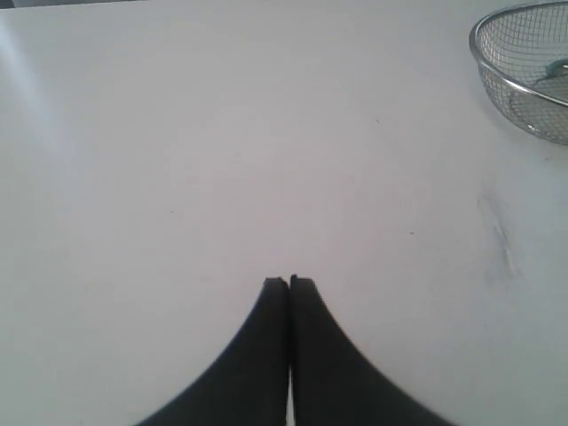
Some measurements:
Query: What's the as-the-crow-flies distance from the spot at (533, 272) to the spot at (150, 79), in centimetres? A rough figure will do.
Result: approx. 40 cm
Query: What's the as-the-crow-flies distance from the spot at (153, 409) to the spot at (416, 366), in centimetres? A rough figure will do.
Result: approx. 14 cm
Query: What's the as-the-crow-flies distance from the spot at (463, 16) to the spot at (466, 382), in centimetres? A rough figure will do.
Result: approx. 48 cm
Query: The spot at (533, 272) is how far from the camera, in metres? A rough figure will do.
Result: approx. 0.29 m
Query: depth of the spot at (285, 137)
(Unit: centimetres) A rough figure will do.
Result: approx. 40 cm
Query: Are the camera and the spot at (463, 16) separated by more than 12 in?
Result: yes
